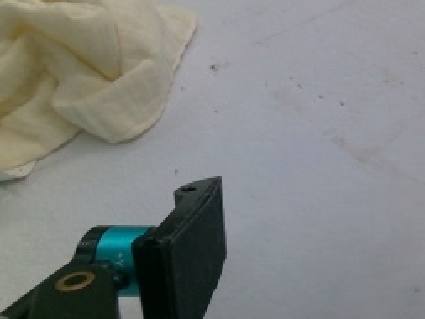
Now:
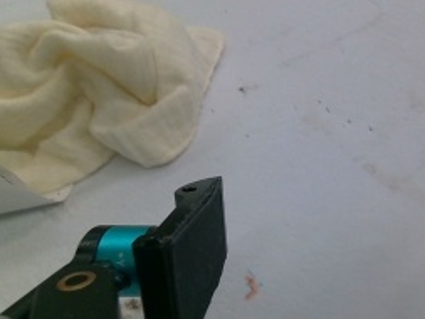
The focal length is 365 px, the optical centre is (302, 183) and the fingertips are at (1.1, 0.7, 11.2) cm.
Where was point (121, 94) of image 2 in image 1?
[84, 68]
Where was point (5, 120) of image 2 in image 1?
out of view
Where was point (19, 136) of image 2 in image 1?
out of view
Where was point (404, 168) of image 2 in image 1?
[374, 141]
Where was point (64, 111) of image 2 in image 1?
[26, 87]
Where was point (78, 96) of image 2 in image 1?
[41, 72]
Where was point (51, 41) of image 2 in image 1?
[5, 11]
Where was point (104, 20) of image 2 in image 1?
out of view
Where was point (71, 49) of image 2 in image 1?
[28, 20]
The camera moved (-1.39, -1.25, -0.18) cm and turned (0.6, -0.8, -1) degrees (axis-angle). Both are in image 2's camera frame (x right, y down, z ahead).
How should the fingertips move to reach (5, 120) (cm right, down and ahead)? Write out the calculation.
Same point in image 1: out of view, so can't triangulate
Depth ≈ 17.5 cm
Right of the camera ≈ -14.4 cm
Down from the camera ≈ -3.1 cm
Offset = (right, down, depth) − fingertips = (-14.4, -3.1, 17.5) − (1.1, 0.7, 11.2) = (-15.5, -3.8, 6.3) cm
Is that point where the fingertips would close? no
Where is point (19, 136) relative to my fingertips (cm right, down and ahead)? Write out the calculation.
Same point in image 1: out of view, so can't triangulate
Depth ≈ 18.5 cm
Right of the camera ≈ -14.5 cm
Down from the camera ≈ -2.4 cm
Offset = (right, down, depth) − fingertips = (-14.5, -2.4, 18.5) − (1.1, 0.7, 11.2) = (-15.6, -3.1, 7.3) cm
Is that point where the fingertips would close? no
